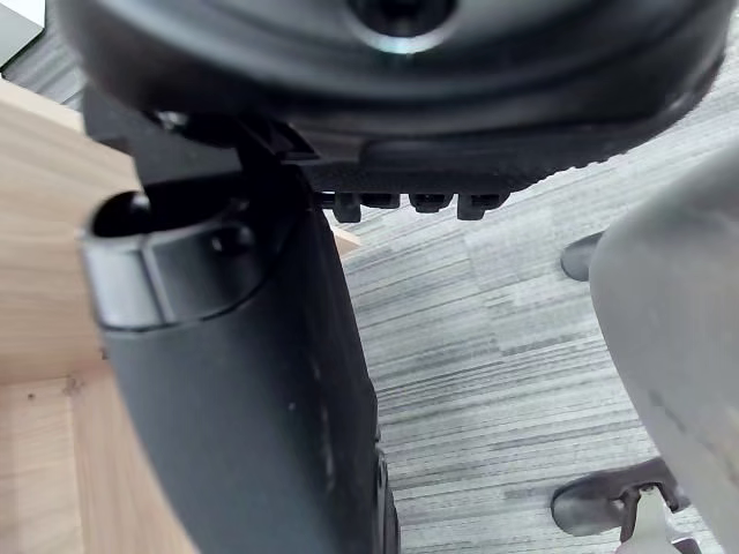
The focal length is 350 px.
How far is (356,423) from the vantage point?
7.3cm

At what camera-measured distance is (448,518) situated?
1.910 feet

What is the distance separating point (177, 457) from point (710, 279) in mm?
220

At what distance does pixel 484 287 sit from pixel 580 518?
362mm

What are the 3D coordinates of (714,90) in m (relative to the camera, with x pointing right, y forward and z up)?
(0.501, 0.504, 0.287)

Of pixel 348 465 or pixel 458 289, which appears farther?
pixel 458 289

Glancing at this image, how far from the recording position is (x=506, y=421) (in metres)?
0.563

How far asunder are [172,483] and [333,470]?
0.029 m

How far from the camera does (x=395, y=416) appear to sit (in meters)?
0.628

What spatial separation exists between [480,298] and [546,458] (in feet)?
0.870

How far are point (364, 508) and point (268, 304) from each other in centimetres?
5.2

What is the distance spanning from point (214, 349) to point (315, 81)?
4.2 cm

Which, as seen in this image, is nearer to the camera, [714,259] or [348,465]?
[348,465]

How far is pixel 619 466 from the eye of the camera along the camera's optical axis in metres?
0.504

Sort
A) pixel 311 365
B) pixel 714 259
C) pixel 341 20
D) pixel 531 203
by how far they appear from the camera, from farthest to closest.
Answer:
pixel 531 203 > pixel 714 259 > pixel 311 365 > pixel 341 20

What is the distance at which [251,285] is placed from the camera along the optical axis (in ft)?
0.171

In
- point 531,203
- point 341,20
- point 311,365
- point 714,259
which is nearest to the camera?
point 341,20

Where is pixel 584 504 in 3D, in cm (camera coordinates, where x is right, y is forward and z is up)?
(29.8, 50.0, -31.9)

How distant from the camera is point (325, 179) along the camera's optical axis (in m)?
0.072

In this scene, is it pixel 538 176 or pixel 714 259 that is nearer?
pixel 538 176

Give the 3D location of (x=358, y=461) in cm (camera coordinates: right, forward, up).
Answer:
(-0.4, 7.3, -3.7)

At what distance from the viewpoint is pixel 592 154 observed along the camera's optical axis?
0.063m

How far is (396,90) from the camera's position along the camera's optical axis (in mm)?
47
